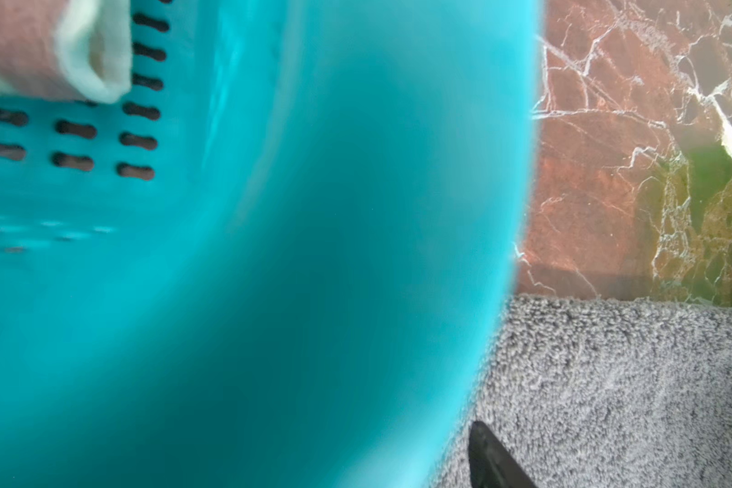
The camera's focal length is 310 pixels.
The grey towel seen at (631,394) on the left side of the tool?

no

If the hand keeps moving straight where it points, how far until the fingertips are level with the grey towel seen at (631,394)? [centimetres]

6.6

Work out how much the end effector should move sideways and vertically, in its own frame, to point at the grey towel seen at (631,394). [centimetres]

right by 14.9 / down by 5.7

